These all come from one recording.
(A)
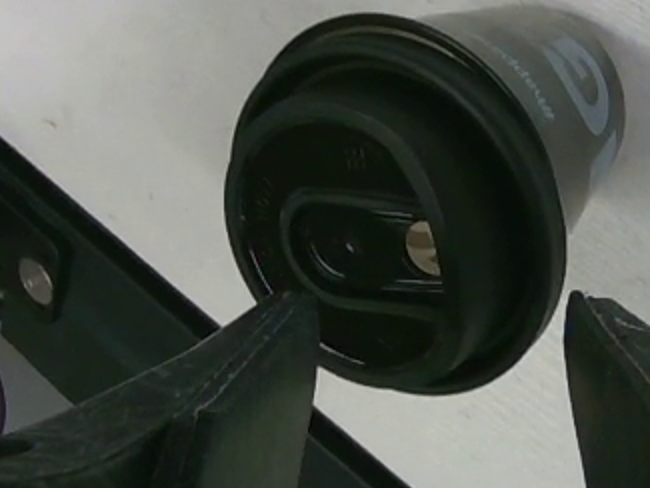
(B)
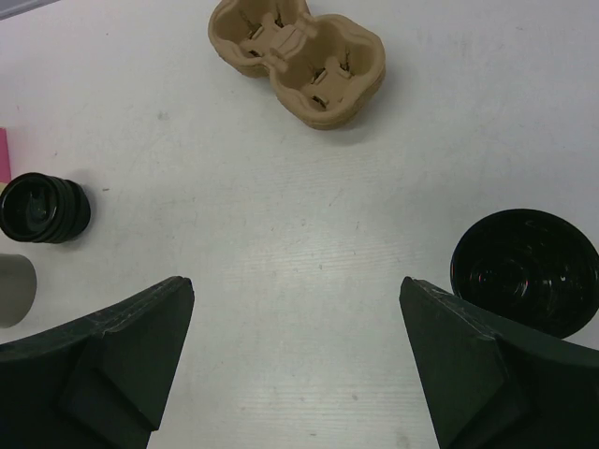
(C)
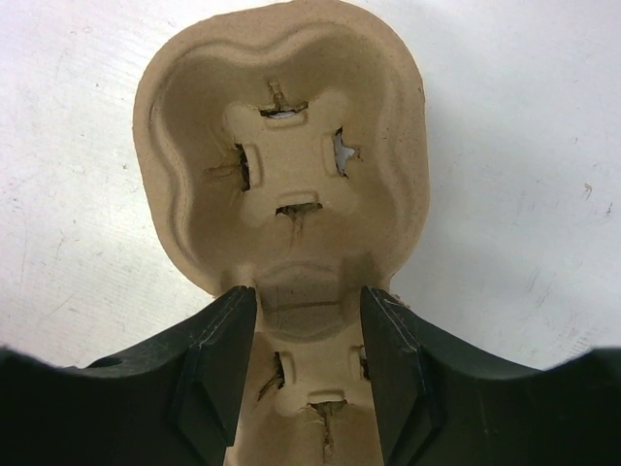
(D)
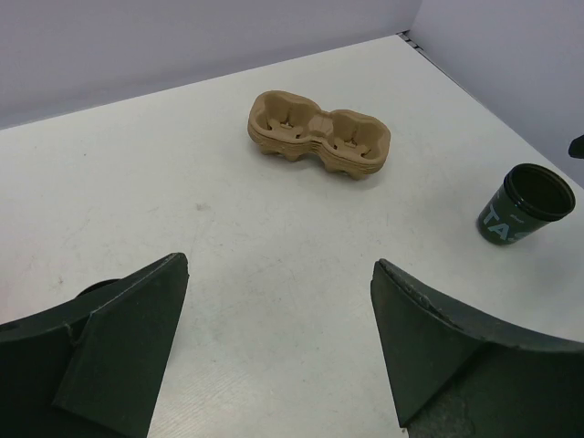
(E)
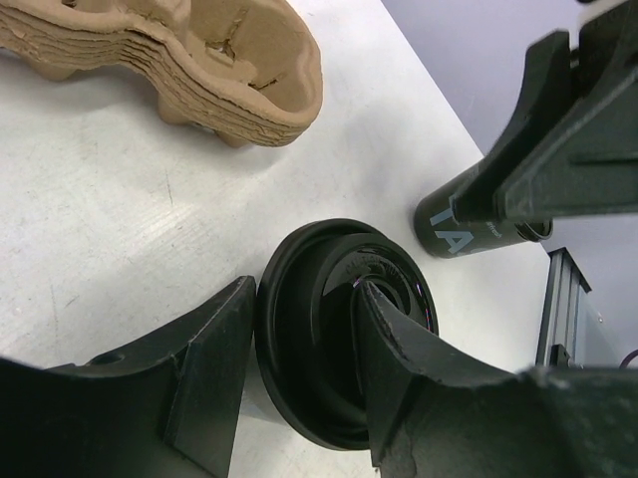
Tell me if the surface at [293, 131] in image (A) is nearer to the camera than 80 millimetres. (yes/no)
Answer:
no
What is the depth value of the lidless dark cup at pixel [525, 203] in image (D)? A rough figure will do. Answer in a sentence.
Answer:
From the lens, the lidless dark cup at pixel [525, 203] in image (D) is about 459 millimetres away.
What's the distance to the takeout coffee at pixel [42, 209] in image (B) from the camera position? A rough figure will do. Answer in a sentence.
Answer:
The camera is separated from the takeout coffee at pixel [42, 209] in image (B) by 479 millimetres.
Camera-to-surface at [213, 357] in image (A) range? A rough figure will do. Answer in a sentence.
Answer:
The scene depth at the surface at [213, 357] in image (A) is 109 millimetres.
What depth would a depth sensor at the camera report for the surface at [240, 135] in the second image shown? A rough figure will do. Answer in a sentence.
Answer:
The distance between the lens and the surface at [240, 135] in the second image shown is 453 millimetres.
